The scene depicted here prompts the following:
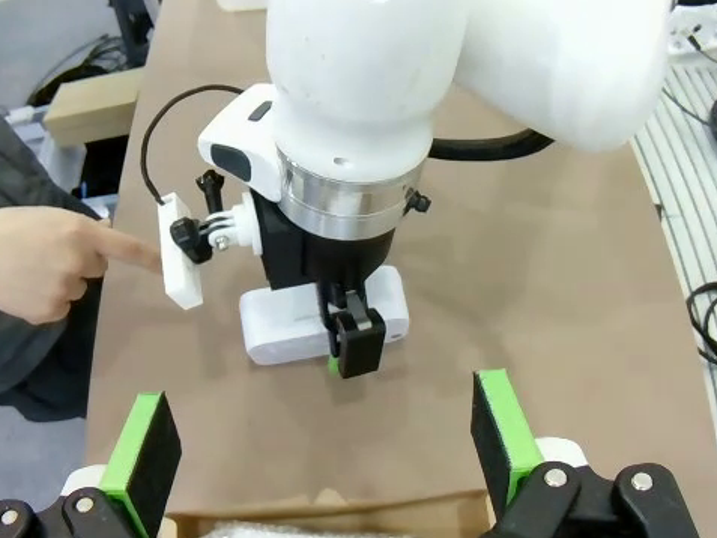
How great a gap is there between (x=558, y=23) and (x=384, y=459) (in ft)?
1.185

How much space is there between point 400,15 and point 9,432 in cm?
162.2

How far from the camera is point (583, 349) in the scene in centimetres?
48.2

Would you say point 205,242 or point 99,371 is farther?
point 99,371

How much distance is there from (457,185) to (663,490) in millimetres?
494

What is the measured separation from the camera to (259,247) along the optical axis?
32.2 cm

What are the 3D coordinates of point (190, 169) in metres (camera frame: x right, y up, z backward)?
(-0.186, 0.111, -0.580)

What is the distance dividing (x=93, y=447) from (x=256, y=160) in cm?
33.5

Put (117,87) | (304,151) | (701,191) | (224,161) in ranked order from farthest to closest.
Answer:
(117,87), (701,191), (224,161), (304,151)

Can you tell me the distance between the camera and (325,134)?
0.797 ft

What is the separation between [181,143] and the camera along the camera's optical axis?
59.7 centimetres

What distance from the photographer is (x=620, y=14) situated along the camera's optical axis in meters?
0.200

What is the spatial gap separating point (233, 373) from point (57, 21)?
95.46 inches

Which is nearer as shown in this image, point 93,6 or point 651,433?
point 651,433

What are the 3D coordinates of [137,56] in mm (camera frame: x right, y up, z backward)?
(-782, 758, -1737)

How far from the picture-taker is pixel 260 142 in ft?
0.942

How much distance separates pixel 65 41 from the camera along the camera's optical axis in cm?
203.3

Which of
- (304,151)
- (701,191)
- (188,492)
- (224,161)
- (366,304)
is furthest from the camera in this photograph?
(701,191)

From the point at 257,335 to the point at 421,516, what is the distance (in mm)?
204

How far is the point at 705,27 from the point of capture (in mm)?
797

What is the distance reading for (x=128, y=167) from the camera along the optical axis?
0.586m

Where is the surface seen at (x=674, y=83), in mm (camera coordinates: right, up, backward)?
(557, 314, -807)

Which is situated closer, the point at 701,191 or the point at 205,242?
the point at 205,242
